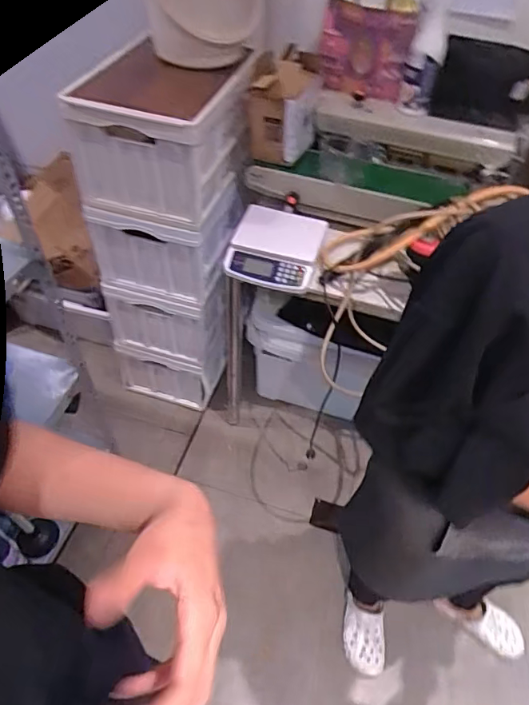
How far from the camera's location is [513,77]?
3.891ft

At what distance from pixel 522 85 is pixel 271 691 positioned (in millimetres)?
1624

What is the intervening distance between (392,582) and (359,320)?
593 mm

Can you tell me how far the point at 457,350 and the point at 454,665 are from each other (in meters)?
1.234

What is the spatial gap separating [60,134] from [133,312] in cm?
52.3

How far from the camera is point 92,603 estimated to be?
30.3cm

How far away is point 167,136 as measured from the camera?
109.3cm

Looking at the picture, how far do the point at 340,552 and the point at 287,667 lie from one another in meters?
0.327

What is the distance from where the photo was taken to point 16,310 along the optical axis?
1.858m

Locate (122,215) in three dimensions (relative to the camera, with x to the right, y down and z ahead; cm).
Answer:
(-37.1, -35.8, 128.5)

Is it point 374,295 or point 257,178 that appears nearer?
point 374,295

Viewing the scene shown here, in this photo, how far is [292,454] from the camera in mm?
1685

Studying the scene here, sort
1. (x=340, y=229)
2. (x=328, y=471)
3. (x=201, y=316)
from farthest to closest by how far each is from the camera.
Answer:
1. (x=328, y=471)
2. (x=201, y=316)
3. (x=340, y=229)

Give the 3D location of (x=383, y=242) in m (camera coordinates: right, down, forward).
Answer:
(0.300, -0.277, 1.241)

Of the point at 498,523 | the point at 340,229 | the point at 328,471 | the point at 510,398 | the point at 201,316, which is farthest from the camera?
the point at 328,471

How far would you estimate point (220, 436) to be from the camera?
173.5 cm

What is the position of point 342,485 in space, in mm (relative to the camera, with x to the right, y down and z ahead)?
(257, 438, 1618)

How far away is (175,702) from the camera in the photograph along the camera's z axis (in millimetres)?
311

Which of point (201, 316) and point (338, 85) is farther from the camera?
point (201, 316)

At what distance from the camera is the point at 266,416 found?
1771 millimetres

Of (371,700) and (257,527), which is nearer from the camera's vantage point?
(371,700)

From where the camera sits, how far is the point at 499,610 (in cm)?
132.8

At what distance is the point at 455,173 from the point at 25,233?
1.031m
